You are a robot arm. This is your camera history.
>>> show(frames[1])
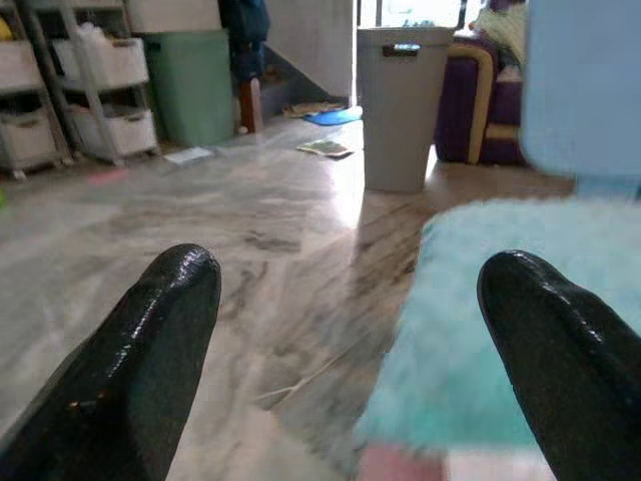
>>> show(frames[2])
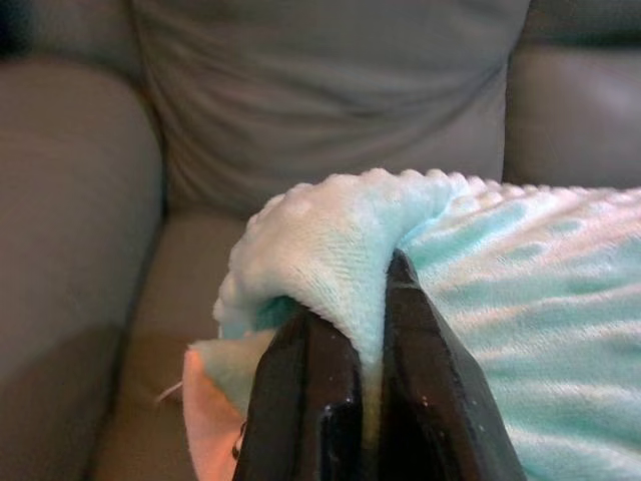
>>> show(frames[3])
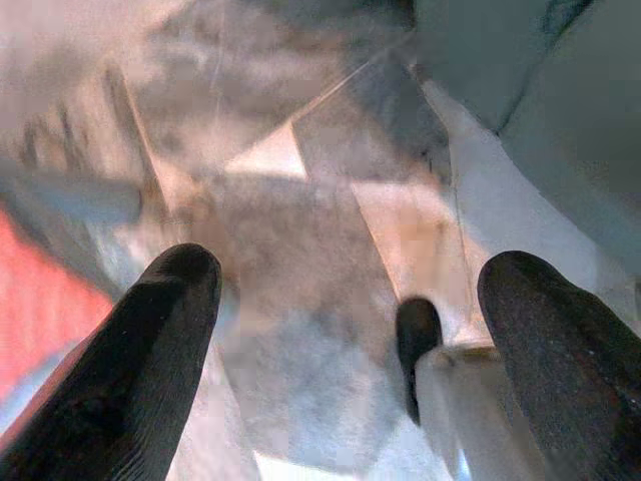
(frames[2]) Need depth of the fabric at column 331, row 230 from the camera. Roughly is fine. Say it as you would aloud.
seventy-seven millimetres
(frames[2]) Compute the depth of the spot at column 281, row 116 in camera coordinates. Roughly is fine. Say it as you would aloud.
five hundred fourteen millimetres
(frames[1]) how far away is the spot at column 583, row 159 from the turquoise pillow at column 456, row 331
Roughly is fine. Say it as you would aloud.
two hundred forty-six millimetres
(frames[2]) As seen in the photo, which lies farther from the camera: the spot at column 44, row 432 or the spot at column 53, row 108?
the spot at column 53, row 108
